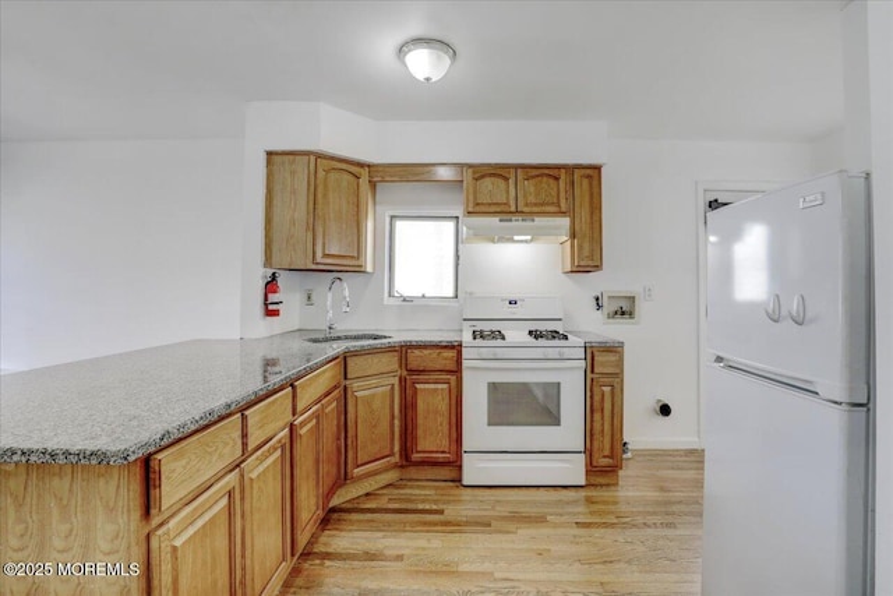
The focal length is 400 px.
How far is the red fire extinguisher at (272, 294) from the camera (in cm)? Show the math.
Endpoints: (273, 271), (272, 317)
Real size ≈ 29.7 cm
Size in pixels = √((273 − 272)² + (317 − 271)²) = 46 px
Distance from the camera = focal length × real size / size in pixels = 400 × 29.7 / 46 = 258.3 cm
